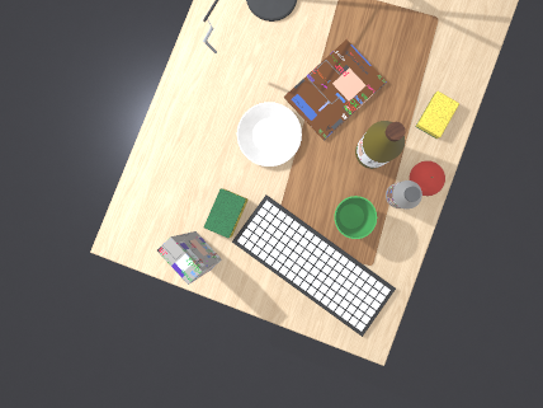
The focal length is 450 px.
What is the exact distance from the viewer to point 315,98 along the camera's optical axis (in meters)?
1.010

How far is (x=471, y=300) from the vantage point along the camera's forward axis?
5.741 ft

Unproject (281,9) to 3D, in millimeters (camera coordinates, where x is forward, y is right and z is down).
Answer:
(1021, 23, -443)

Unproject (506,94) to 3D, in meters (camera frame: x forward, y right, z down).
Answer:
(1.736, 0.955, -0.442)

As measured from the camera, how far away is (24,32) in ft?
6.287

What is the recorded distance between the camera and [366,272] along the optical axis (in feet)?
3.279

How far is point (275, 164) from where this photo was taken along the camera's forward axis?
1013 millimetres

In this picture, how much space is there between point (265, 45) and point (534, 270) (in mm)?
1414

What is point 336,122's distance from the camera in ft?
3.299

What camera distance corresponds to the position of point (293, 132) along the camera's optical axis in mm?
1020

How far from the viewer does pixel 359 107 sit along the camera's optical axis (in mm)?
1012

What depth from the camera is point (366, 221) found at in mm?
985

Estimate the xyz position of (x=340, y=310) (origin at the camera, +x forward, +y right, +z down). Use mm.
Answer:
(1005, 155, 235)
